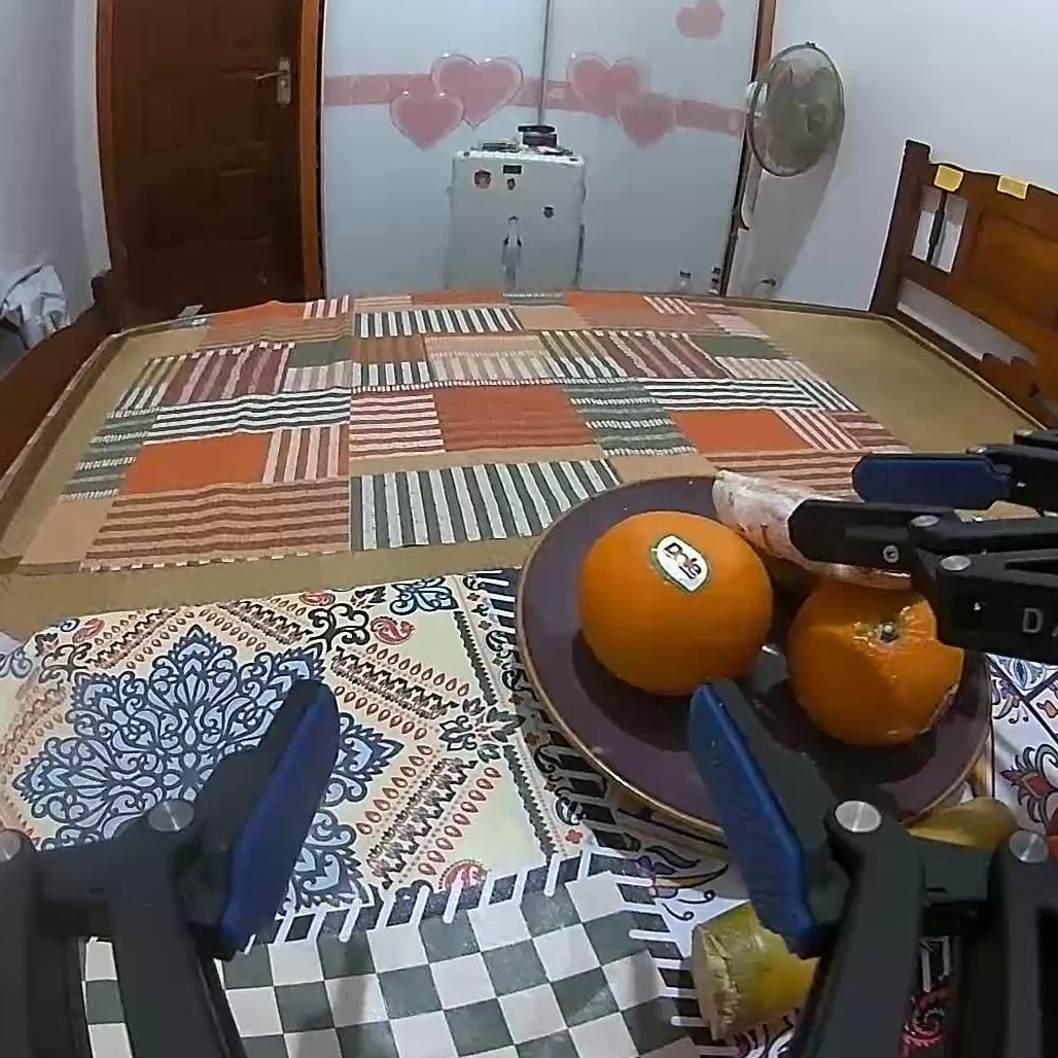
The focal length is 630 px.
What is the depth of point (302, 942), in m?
0.143
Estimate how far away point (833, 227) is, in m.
1.631
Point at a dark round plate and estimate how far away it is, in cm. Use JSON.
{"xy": [632, 734], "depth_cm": 19.2}
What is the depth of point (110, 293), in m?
0.988
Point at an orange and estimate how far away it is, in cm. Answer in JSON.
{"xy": [672, 590], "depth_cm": 18.1}
